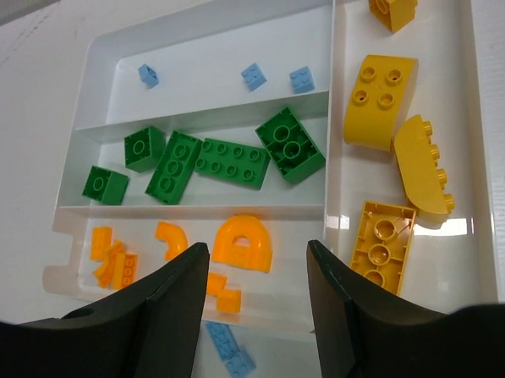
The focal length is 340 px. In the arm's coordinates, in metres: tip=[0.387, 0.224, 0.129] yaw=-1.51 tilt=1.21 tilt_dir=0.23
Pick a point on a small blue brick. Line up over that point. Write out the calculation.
Small blue brick: pixel (302, 78)
Going straight down, the gripper lands at: (319, 270)
Gap right in the picture ≈ 0.000 m
Gap up in the picture ≈ 0.146 m
Picture right, in the arm's axes = (cos(yaw), sin(yaw)) = (cos(-1.51), sin(-1.51)) = (0.061, -0.998)
Picture up, in the arm's axes = (-sin(yaw), cos(yaw)) = (0.998, 0.061)
Move = gap right · picture right + gap up · picture up = 0.000 · (0.061, -0.998) + 0.146 · (0.998, 0.061) = (0.146, 0.009) m
New position = tip + move = (0.387, 0.224) + (0.146, 0.009) = (0.533, 0.233) m
Length of the move = √(0.146² + 0.009²) = 0.146 m
Lined up to begin with (within 0.02 m)? 0.146 ≥ 0.02, so no
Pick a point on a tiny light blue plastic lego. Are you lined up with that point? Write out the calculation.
Tiny light blue plastic lego: pixel (253, 76)
Going straight down, the gripper lands at: (319, 270)
Gap right in the picture ≈ -0.043 m
Gap up in the picture ≈ 0.163 m
Picture right, in the arm's axes = (cos(yaw), sin(yaw)) = (cos(-1.51), sin(-1.51)) = (0.061, -0.998)
Picture up, in the arm's axes = (-sin(yaw), cos(yaw)) = (0.998, 0.061)
Move = gap right · picture right + gap up · picture up = -0.043 · (0.061, -0.998) + 0.163 · (0.998, 0.061) = (0.160, 0.053) m
New position = tip + move = (0.387, 0.224) + (0.160, 0.053) = (0.547, 0.277) m
Length of the move = √(0.160² + 0.053²) = 0.169 m
Lined up (within 0.02 m)? 0.169 ≥ 0.02, so no
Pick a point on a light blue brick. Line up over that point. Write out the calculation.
Light blue brick: pixel (239, 367)
Going straight down, the gripper lands at: (319, 270)
Gap right in the picture ≈ -0.062 m
Gap up in the picture ≈ -0.066 m
Picture right, in the arm's axes = (cos(yaw), sin(yaw)) = (cos(-1.51), sin(-1.51)) = (0.061, -0.998)
Picture up, in the arm's axes = (-sin(yaw), cos(yaw)) = (0.998, 0.061)
Move = gap right · picture right + gap up · picture up = -0.062 · (0.061, -0.998) + (-0.066) · (0.998, 0.061) = (-0.070, 0.058) m
New position = tip + move = (0.387, 0.224) + (-0.070, 0.058) = (0.317, 0.282) m
Length of the move = √((-0.070)² + 0.058²) = 0.091 m
Lined up to begin with (within 0.02 m)? 0.091 ≥ 0.02, so no
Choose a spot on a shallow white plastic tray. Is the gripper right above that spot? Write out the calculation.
Shallow white plastic tray: pixel (198, 48)
Going straight down, the gripper lands at: (319, 270)
Gap right in the picture ≈ -0.108 m
Gap up in the picture ≈ 0.222 m
Picture right, in the arm's axes = (cos(yaw), sin(yaw)) = (cos(-1.51), sin(-1.51)) = (0.061, -0.998)
Picture up, in the arm's axes = (-sin(yaw), cos(yaw)) = (0.998, 0.061)
Move = gap right · picture right + gap up · picture up = -0.108 · (0.061, -0.998) + 0.222 · (0.998, 0.061) = (0.215, 0.121) m
New position = tip + move = (0.387, 0.224) + (0.215, 0.121) = (0.602, 0.345) m
Length of the move = √(0.215² + 0.121²) = 0.247 m
Lined up (within 0.02 m)? 0.247 ≥ 0.02, so no
